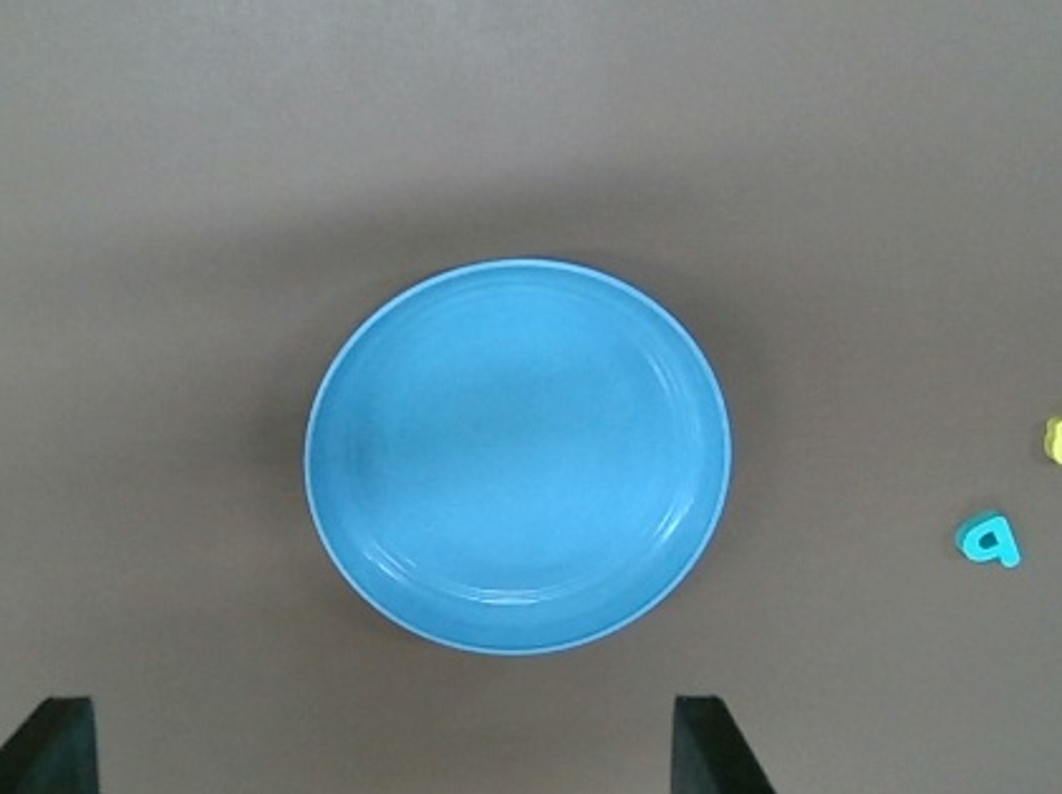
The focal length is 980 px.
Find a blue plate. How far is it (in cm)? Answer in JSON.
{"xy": [523, 439], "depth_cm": 47.1}
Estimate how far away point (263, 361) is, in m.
0.46
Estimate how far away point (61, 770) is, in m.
0.14
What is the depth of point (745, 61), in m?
0.43
